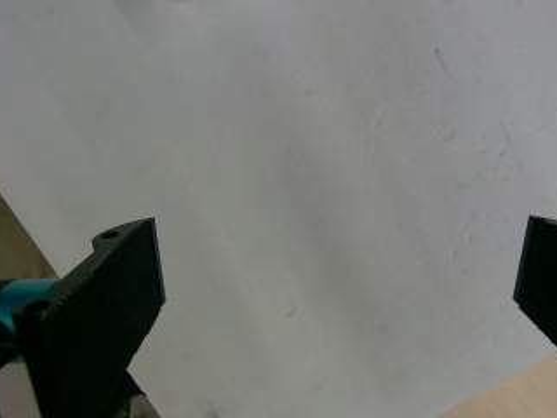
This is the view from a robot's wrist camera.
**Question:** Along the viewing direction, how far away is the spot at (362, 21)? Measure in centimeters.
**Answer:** 19.3 centimeters

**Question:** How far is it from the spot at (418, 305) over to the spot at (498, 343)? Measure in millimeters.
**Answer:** 54 millimeters

